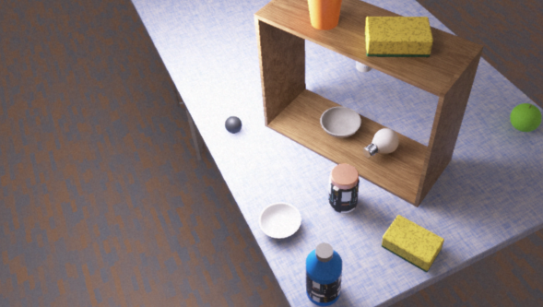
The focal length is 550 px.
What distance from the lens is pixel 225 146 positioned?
1.289m

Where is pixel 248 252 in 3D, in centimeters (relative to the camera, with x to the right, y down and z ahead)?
(-8.3, 35.8, 200.7)

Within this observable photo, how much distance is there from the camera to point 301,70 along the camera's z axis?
1329mm

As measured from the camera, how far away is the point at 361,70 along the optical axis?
1.429 m

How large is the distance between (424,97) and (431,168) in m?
0.329

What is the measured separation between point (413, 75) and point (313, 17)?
221 mm

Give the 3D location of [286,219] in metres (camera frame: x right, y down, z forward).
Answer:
(0.031, 0.137, 1.141)

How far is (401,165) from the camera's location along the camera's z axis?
121.0 centimetres

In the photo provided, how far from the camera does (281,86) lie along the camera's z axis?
1283mm

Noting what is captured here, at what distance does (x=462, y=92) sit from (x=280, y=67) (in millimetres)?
418

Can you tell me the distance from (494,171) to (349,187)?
357mm

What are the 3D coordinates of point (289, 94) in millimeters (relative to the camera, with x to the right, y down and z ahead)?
(45, -145, 1335)

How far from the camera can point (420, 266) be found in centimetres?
104.6

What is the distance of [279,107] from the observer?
1323mm

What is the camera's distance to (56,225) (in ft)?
7.003

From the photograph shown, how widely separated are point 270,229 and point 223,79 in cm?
48.6

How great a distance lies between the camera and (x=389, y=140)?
119.4cm
